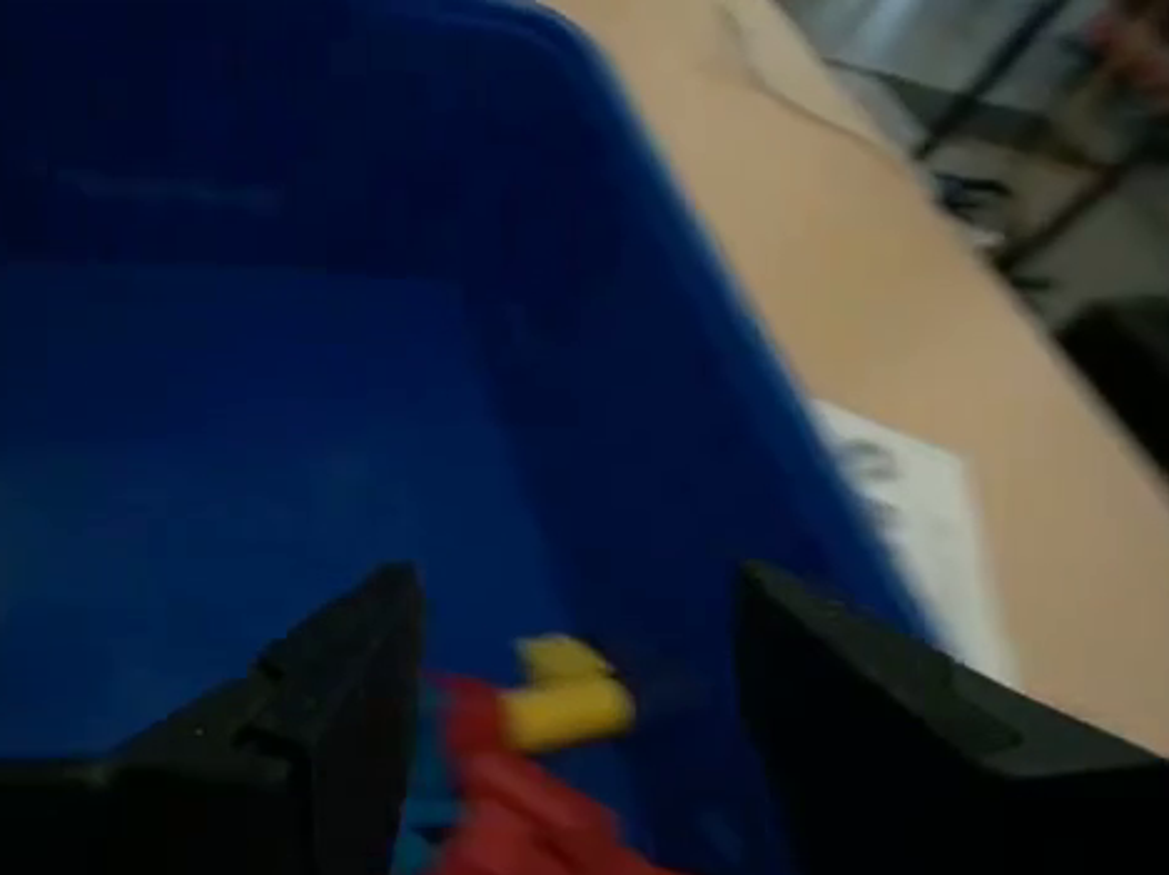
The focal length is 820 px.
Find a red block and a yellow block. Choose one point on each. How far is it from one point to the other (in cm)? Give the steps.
Red block: at (577, 823), depth ~ 38.6 cm
Yellow block: at (562, 714), depth ~ 41.5 cm
Difference in the image plane ~ 4.4 cm
Depth difference = 41.5 - 38.6 = 2.9 cm
Total distance = sqrt(difference in the image plane**2 + depth difference**2) = sqrt(4.4**2 + 2.9**2) = 5.3 cm
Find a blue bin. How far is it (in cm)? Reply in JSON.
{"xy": [218, 302], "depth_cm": 51.1}
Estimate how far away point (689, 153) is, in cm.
89.6
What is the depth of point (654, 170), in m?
0.411
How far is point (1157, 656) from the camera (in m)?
0.703
